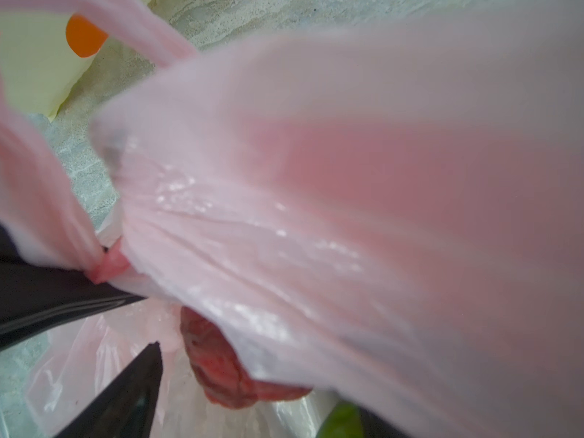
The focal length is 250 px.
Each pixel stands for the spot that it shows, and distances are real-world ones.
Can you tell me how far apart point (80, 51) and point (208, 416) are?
0.30m

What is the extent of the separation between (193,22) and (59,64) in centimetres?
12.6

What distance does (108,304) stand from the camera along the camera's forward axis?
8.3cm

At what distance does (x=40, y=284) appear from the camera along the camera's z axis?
53 mm

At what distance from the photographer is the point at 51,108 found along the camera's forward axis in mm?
221

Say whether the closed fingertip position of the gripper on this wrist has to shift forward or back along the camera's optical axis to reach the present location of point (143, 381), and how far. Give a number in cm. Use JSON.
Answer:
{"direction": "back", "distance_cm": 1.9}

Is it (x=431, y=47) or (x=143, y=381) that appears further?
(x=431, y=47)

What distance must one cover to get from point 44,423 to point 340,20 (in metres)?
0.36

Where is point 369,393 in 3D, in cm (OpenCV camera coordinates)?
(2.6, 5.6, 8.8)

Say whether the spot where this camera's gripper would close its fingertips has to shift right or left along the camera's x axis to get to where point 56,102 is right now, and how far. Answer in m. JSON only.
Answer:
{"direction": "left", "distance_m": 0.228}

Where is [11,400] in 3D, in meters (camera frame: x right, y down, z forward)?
(-0.229, 0.140, 0.173)

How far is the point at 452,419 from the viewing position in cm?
11.6

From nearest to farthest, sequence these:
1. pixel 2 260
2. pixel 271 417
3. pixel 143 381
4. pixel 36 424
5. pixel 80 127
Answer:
pixel 2 260 → pixel 143 381 → pixel 271 417 → pixel 36 424 → pixel 80 127

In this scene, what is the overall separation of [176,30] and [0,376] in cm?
32.5

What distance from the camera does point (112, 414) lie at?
6.0 centimetres

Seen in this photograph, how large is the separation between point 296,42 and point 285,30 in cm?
1.5

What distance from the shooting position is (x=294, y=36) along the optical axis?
0.645ft

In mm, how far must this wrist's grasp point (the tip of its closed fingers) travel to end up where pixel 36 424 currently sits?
222

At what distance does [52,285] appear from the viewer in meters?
0.06

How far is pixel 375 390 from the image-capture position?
8.1 cm

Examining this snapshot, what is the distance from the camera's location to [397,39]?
0.18 m

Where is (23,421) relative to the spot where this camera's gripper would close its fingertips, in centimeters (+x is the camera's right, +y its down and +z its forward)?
(-20.0, 9.9, 7.4)

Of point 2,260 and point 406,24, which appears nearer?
point 2,260

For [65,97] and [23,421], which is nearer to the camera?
[23,421]

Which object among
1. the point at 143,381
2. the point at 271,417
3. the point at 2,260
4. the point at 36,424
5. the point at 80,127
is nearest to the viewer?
the point at 2,260

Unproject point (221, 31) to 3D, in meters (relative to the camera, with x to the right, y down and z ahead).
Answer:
(-0.063, -0.154, 0.210)

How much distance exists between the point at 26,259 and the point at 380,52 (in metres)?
0.22
